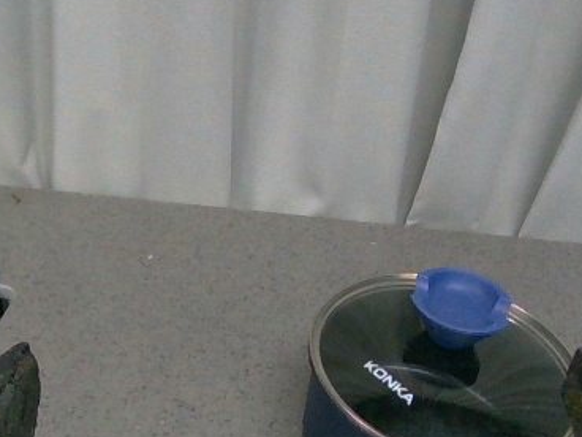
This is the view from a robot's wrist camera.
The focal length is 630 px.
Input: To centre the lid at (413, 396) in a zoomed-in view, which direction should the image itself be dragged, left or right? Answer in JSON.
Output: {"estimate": "left"}
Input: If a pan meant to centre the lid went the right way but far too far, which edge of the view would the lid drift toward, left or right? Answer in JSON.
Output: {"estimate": "left"}
